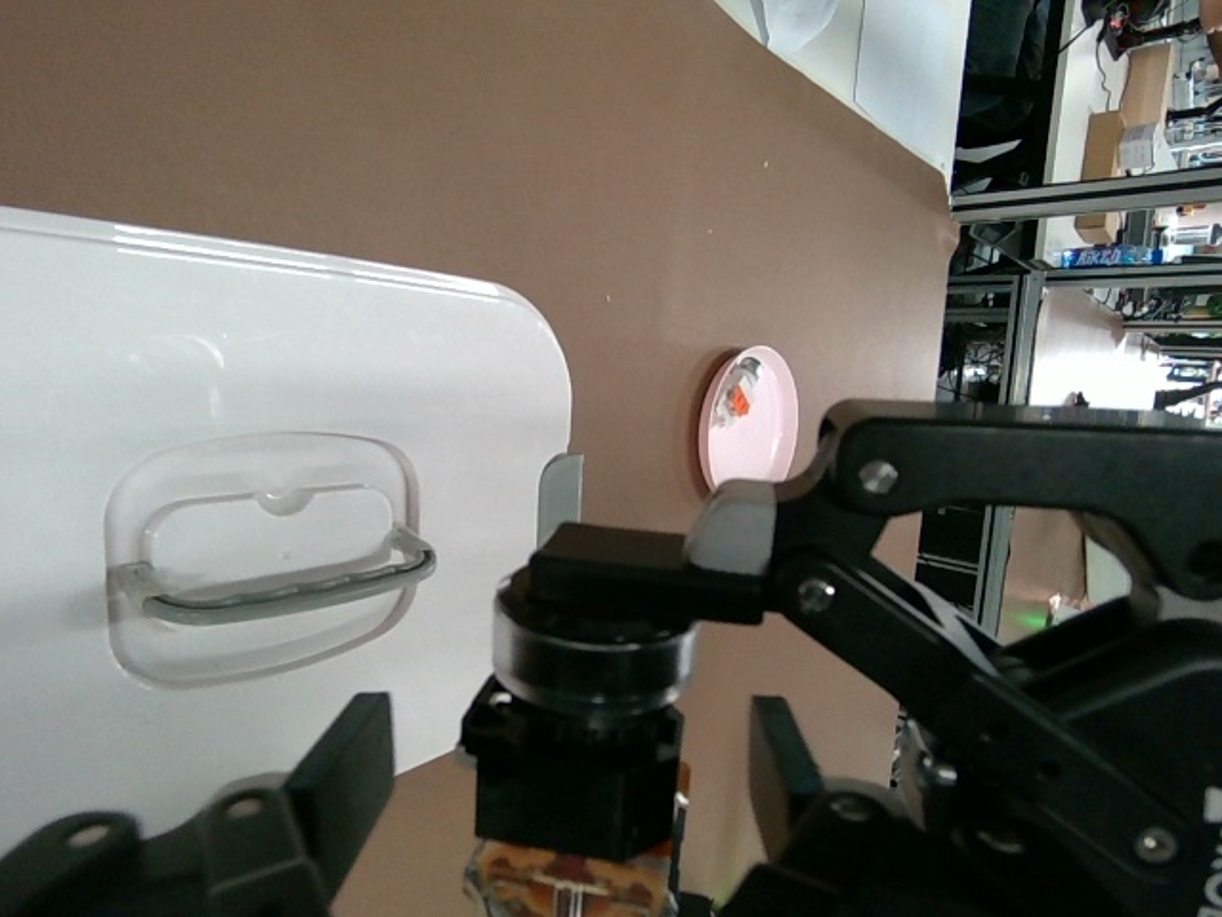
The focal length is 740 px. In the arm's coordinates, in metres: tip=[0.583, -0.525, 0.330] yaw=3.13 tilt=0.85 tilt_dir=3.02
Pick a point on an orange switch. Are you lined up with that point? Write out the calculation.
Orange switch: pixel (577, 877)
Going straight down, the gripper lands at: (570, 746)
Gap right in the picture ≈ -0.011 m
Gap up in the picture ≈ -0.020 m
Picture right, in the arm's axes = (cos(yaw), sin(yaw)) = (cos(3.13), sin(3.13)) = (-1.000, 0.012)
Picture up, in the arm's axes = (-sin(yaw), cos(yaw)) = (-0.012, -1.000)
Move = gap right × picture right + gap up × picture up = -0.011 × (-1.000, 0.012) + (-0.020) × (-0.012, -1.000) = (0.011, 0.020) m
Goal = tip + move = (0.583, -0.525) + (0.011, 0.020) = (0.594, -0.505) m
Length of the move = √(0.011² + 0.020²) = 0.023 m
Lined up (within 0.02 m)? 0.023 ≥ 0.02, so no
